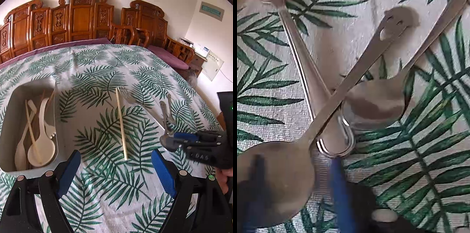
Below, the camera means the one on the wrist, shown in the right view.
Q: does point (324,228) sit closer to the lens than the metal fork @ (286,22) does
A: Yes.
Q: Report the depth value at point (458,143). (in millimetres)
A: Around 138 mm.
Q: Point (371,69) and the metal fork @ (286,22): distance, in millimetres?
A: Around 68 mm.
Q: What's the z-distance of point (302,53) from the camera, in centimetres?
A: Around 16.1 cm.
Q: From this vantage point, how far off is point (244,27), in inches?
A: Around 6.7 in.
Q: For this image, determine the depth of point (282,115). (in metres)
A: Around 0.146 m.
